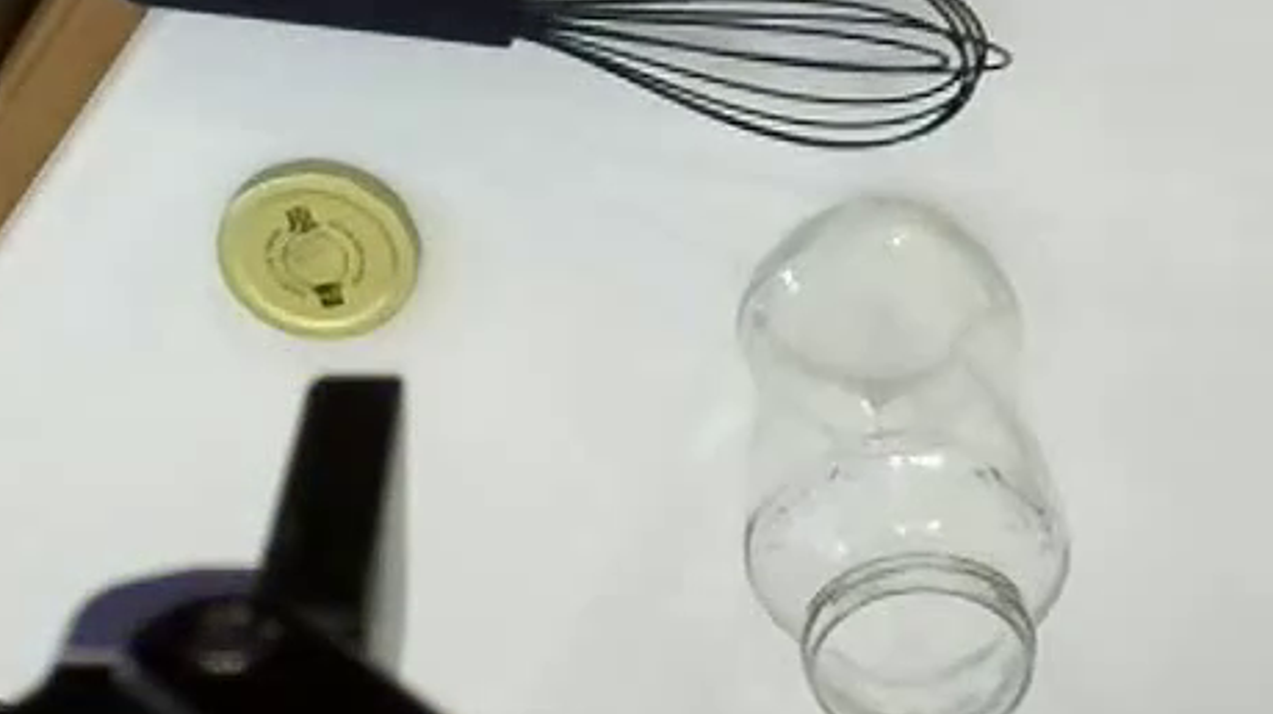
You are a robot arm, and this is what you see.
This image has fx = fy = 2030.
the lid @ (319, 250) grip opening ... 3 inches
